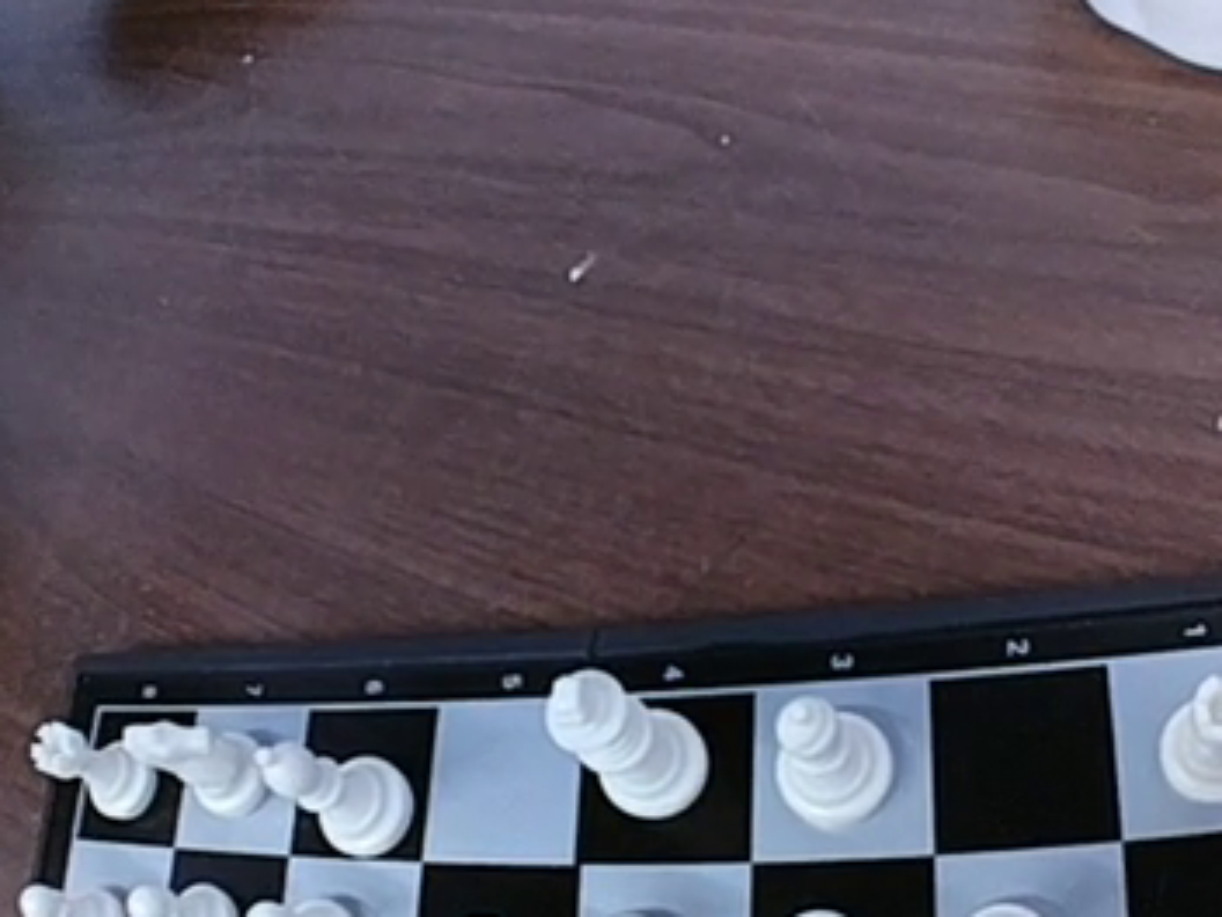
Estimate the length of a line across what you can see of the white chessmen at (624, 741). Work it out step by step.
True size ~ 1.4 cm
Edge pixels: (594, 772), (655, 710)
Size in pixels = sqrt((655 - 594)**2 + (772 - 710)**2) = 87 px
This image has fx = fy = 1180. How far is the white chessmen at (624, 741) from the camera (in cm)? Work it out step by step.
Distance from the camera = focal length * true size / size in pixels = 1180 * 1.4 / 87 = 19.0 cm
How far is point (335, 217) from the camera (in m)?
0.327
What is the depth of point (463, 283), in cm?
30.0
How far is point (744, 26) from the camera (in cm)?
32.3
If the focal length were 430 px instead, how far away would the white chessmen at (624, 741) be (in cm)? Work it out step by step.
Distance from the camera = focal length * true size / size in pixels = 430 * 1.4 / 87 = 6.9 cm
